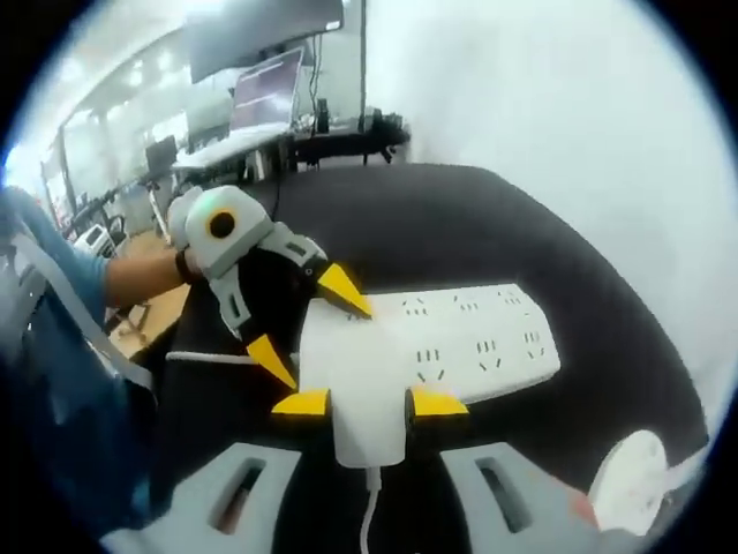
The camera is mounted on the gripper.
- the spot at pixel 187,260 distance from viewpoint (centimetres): 23.1
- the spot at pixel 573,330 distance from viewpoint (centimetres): 19.8
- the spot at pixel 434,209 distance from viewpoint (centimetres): 39.8
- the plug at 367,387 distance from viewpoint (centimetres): 13.7
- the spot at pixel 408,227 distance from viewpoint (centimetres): 34.6
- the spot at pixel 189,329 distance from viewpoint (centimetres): 20.6
